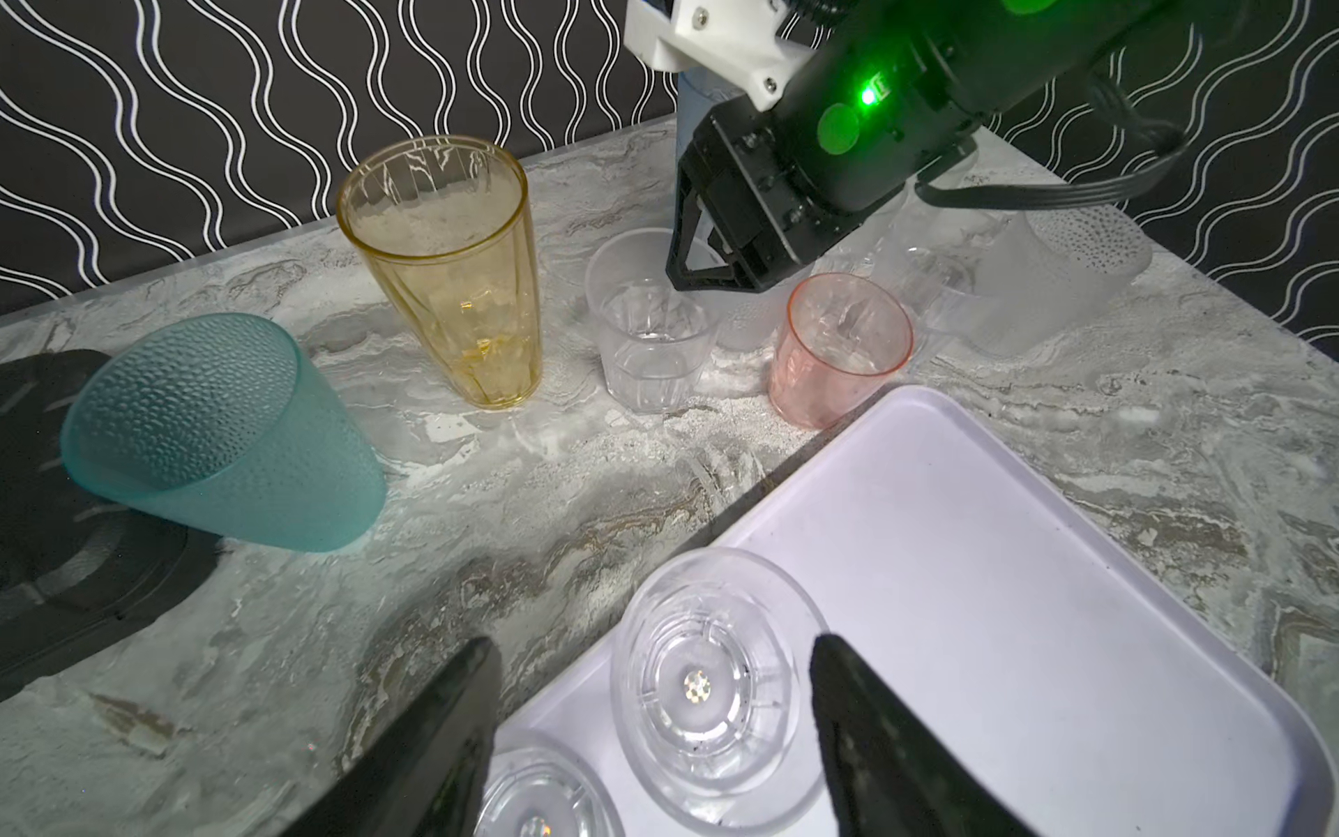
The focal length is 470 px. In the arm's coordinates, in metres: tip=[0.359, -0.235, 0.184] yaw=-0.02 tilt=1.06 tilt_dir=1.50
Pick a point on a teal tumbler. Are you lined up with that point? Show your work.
Teal tumbler: at (211, 434)
Spot straight below the gripper: (634, 703)
Error right in the picture: about -0.203 m
Error up in the picture: about 0.100 m
Picture right, in the arm's axes = (cos(yaw), sin(yaw)) = (cos(-0.02), sin(-0.02)) = (1.000, -0.020)
Picture up, in the arm's axes = (-sin(yaw), cos(yaw)) = (0.020, 1.000)
Move = error right * picture right + error up * picture up = -0.203 * (1.000, -0.020) + 0.100 * (0.020, 1.000) = (-0.201, 0.104) m
New position = tip + move = (0.359, -0.235) + (-0.201, 0.104) = (0.158, -0.131) m
Length of the move = sqrt((-0.201)^2 + 0.104^2) = 0.226 m
Lined up (within 0.02 m)? 0.226 >= 0.02, so no
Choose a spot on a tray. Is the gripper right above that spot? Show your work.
Tray: at (1095, 704)
Spot straight below the gripper: (634, 703)
Error right in the picture: about 0.245 m
Error up in the picture: about -0.001 m
Picture right, in the arm's axes = (cos(yaw), sin(yaw)) = (cos(-0.02), sin(-0.02)) = (1.000, -0.020)
Picture up, in the arm's axes = (-sin(yaw), cos(yaw)) = (0.020, 1.000)
Move = error right * picture right + error up * picture up = 0.245 * (1.000, -0.020) + (-0.001) * (0.020, 1.000) = (0.245, -0.006) m
New position = tip + move = (0.359, -0.235) + (0.245, -0.006) = (0.604, -0.241) m
Length of the move = sqrt(0.245^2 + (-0.006)^2) = 0.245 m
Lined up (within 0.02 m)? 0.245 >= 0.02, so no
